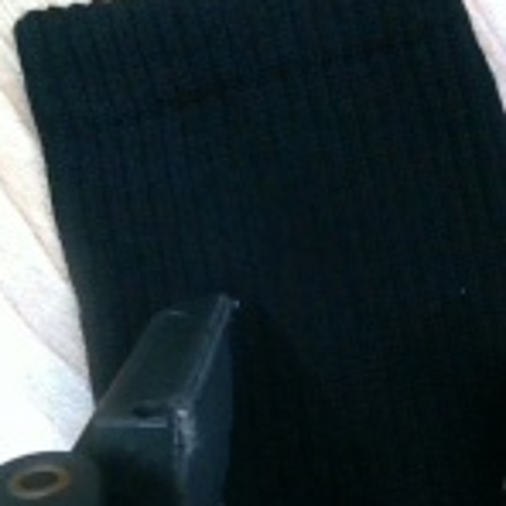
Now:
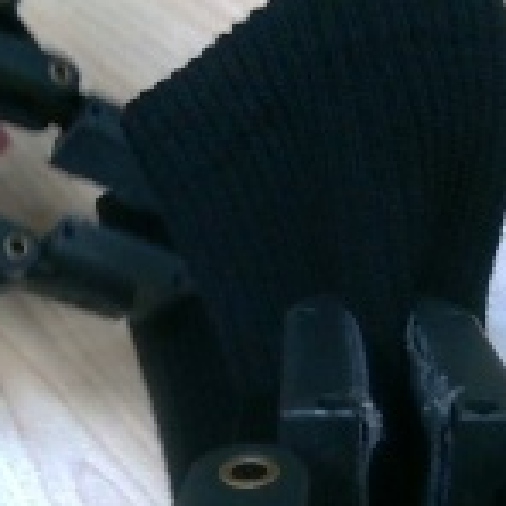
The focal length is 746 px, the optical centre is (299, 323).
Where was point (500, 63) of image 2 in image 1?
moved
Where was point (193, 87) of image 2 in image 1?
moved
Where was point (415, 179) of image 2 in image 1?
moved
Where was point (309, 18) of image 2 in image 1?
moved
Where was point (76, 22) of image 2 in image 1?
out of view
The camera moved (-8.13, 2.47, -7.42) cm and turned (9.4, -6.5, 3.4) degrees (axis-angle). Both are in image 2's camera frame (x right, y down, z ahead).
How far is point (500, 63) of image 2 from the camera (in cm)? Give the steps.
Match in image 1: it moved, so can't triangulate
Estimated depth ≈ 11.0 cm
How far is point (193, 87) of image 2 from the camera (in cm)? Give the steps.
Match in image 1: it moved, so can't triangulate
Estimated depth ≈ 10.5 cm
